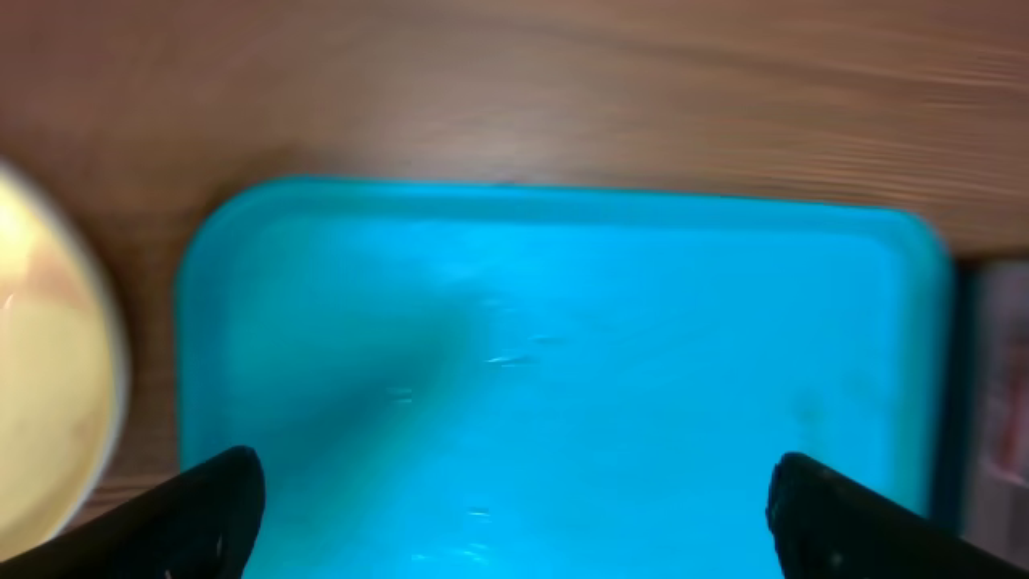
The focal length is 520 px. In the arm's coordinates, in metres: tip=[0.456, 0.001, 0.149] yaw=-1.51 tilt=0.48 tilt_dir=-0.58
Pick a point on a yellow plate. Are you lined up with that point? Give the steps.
Yellow plate: pixel (61, 335)
Spot straight below the gripper: (418, 339)
Offset right in the picture ≈ -0.134 m
Offset up in the picture ≈ 0.008 m
Picture right, in the arm's axes = (cos(yaw), sin(yaw)) = (cos(-1.51), sin(-1.51)) = (0.061, -0.998)
Picture up, in the arm's axes = (-sin(yaw), cos(yaw)) = (0.998, 0.061)
Move = offset right × picture right + offset up × picture up = -0.134 × (0.061, -0.998) + 0.008 × (0.998, 0.061) = (0.000, 0.134) m
New position = tip + move = (0.456, 0.001) + (0.000, 0.134) = (0.456, 0.135) m
Distance to move = √(0.000² + 0.134²) = 0.134 m
Lined up (within 0.02 m)? 0.134 ≥ 0.02, so no
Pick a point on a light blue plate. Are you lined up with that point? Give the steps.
Light blue plate: pixel (520, 369)
Spot straight below the gripper: (418, 339)
Offset right in the picture ≈ 0.048 m
Offset up in the picture ≈ -0.017 m
Picture right, in the arm's axes = (cos(yaw), sin(yaw)) = (cos(-1.51), sin(-1.51)) = (0.061, -0.998)
Picture up, in the arm's axes = (-sin(yaw), cos(yaw)) = (0.998, 0.061)
Move = offset right × picture right + offset up × picture up = 0.048 × (0.061, -0.998) + (-0.017) × (0.998, 0.061) = (-0.014, -0.049) m
New position = tip + move = (0.456, 0.001) + (-0.014, -0.049) = (0.442, -0.048) m
Distance to move = √((-0.014)² + (-0.049)²) = 0.051 m
Lined up (within 0.02 m)? 0.051 ≥ 0.02, so no
